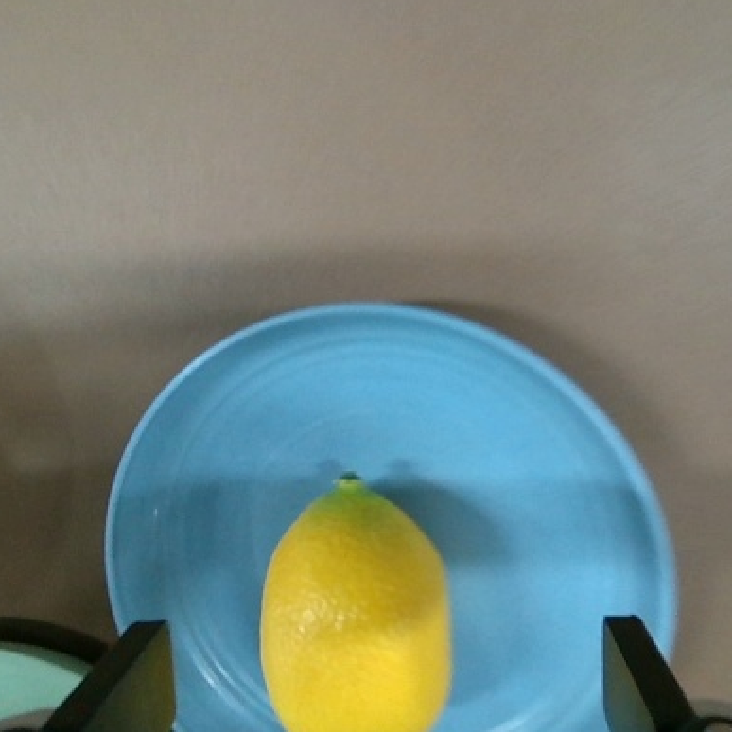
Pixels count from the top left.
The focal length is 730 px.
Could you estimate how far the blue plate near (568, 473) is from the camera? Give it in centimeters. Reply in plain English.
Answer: The depth is 25.2 centimetres.
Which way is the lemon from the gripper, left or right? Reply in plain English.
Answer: Left!
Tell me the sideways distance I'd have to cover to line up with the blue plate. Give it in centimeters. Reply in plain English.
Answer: 5.6 centimetres right, roughly.
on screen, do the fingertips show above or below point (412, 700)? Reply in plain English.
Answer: The fingertips appear above point (412, 700) in the picture.
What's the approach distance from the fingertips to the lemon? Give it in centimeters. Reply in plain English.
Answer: Approximately 5.3 centimetres.
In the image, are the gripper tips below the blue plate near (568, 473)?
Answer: Yes.
